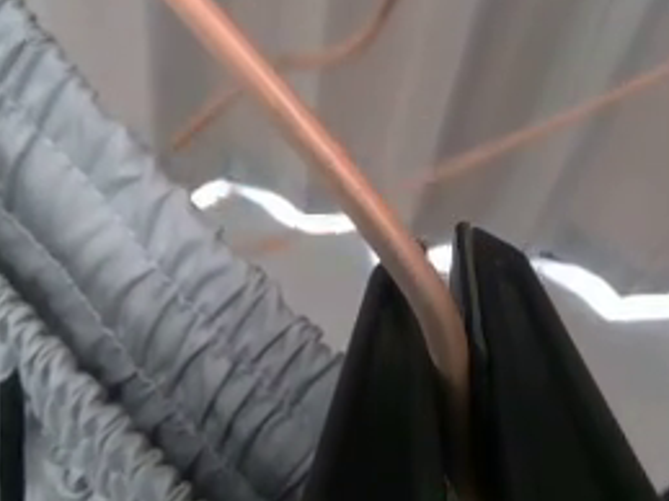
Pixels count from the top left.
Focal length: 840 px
The vector from the surface at x=164, y=65 to the surface at x=184, y=89 has a length of 4.9 centimetres.
The camera is separated from the surface at x=164, y=65 by 114.5 centimetres.
The vector from the surface at x=249, y=192 to the surface at x=618, y=197 has a length of 57.4 centimetres.
The camera sees the surface at x=184, y=89 at a depth of 118.3 centimetres.
The surface at x=618, y=197 lies at roughly 119.4 centimetres from the camera.
